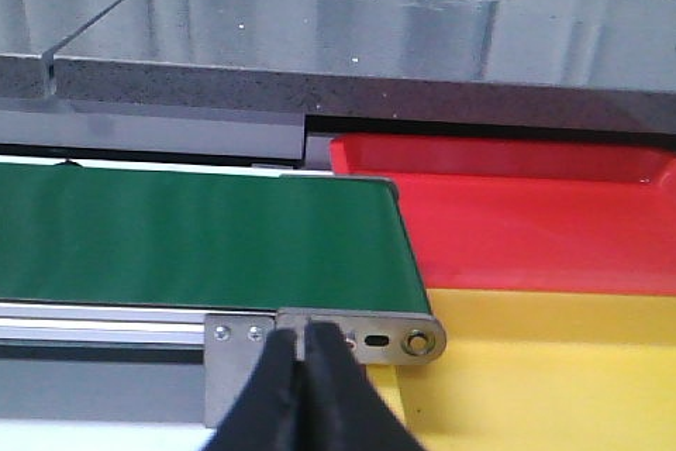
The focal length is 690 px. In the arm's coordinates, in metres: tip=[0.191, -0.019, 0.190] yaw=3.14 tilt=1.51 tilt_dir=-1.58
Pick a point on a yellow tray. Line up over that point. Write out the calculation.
Yellow tray: at (590, 415)
Going straight down, the gripper lands: below the picture
Offset right in the picture ≈ 0.156 m
Offset up in the picture ≈ 0.194 m
Picture right, in the arm's axes = (cos(yaw), sin(yaw)) = (cos(3.14), sin(3.14)) = (-1.000, 0.002)
Picture up, in the arm's axes = (-sin(yaw), cos(yaw)) = (-0.002, -1.000)
Move = offset right * picture right + offset up * picture up = 0.156 * (-1.000, 0.002) + 0.194 * (-0.002, -1.000) = (-0.156, -0.194) m
New position = tip + move = (0.191, -0.019) + (-0.156, -0.194) = (0.035, -0.213) m
Length of the move = sqrt((-0.156)^2 + (-0.194)^2) = 0.249 m
Lined up already (within 0.02 m)? 0.249 >= 0.02, so no
